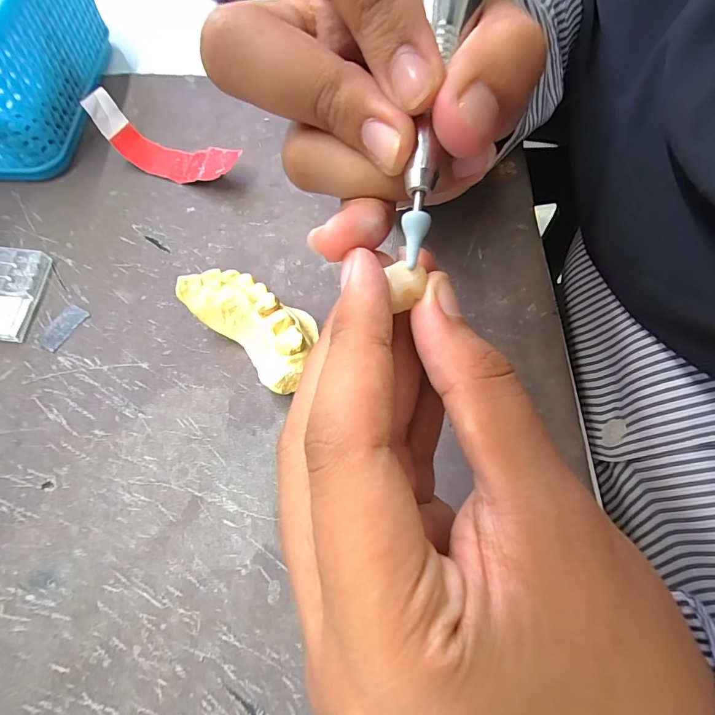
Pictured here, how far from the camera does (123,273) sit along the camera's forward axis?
0.21m

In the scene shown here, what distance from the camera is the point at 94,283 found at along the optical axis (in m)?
0.20

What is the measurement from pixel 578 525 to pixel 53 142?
27.9 cm

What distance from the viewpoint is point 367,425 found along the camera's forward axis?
0.239ft

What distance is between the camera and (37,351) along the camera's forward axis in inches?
7.40

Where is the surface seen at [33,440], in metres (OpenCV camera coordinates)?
(-0.134, 0.034, 0.174)

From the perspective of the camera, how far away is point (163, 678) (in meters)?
0.15

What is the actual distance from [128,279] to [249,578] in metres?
0.15

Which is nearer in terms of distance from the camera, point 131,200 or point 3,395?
point 3,395

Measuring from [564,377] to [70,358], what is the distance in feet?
0.74

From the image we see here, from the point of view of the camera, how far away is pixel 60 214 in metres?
0.22

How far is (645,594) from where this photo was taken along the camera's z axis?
3.02 inches

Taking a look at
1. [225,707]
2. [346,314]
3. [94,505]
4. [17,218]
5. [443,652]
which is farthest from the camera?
[17,218]

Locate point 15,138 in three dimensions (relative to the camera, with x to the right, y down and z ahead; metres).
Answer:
(-0.164, -0.105, 0.201)

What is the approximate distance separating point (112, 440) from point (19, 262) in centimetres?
9.9

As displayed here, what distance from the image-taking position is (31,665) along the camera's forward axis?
14.5 centimetres

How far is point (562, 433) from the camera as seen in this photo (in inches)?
7.35

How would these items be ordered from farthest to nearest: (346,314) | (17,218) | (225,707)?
(17,218)
(225,707)
(346,314)

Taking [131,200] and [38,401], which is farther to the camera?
[131,200]

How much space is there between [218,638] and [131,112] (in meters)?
0.28

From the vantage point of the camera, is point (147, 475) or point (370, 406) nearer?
point (370, 406)

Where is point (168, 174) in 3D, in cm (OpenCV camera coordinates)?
(-10.3, -10.0, 22.9)

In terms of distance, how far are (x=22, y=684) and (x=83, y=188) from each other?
0.22m
